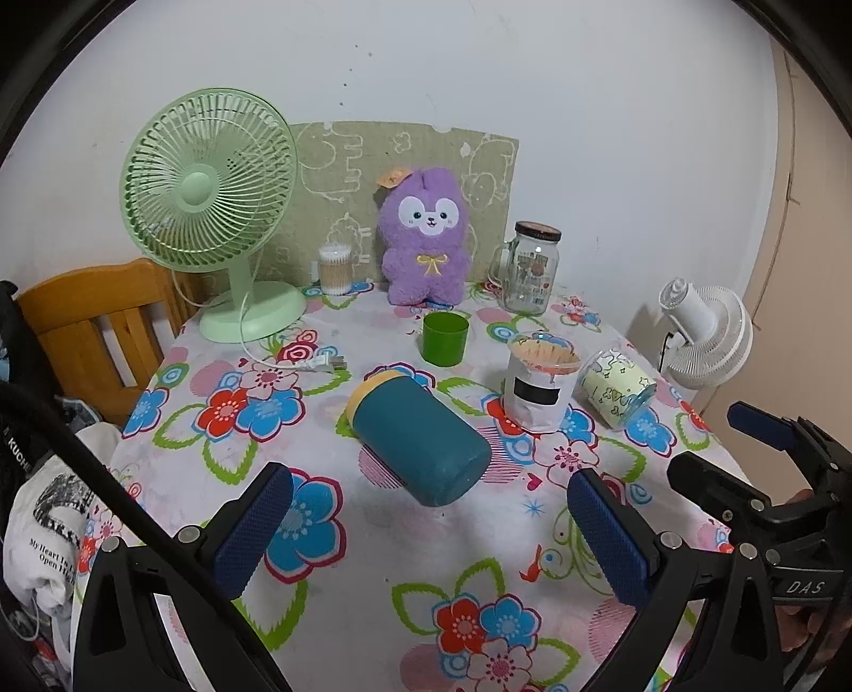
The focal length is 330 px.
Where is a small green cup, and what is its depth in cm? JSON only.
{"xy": [445, 337], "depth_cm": 34.8}
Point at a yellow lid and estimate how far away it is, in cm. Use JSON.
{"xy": [365, 390], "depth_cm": 25.2}
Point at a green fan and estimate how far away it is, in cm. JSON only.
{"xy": [213, 213], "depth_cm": 25.0}
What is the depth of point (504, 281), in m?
0.491
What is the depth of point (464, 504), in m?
0.234
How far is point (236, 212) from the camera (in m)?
0.266
